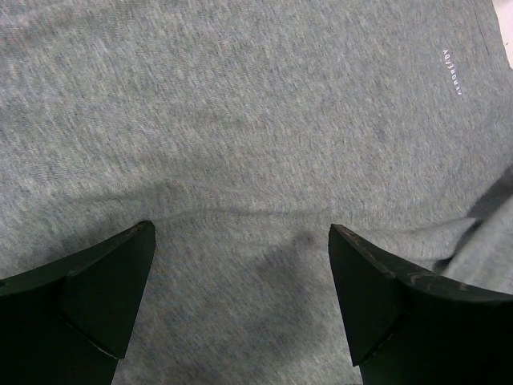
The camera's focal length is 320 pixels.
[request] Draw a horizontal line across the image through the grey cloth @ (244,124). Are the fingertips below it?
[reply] yes
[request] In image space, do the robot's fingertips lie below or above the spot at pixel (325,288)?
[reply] above
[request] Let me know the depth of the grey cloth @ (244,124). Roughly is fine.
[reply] 0.17 m
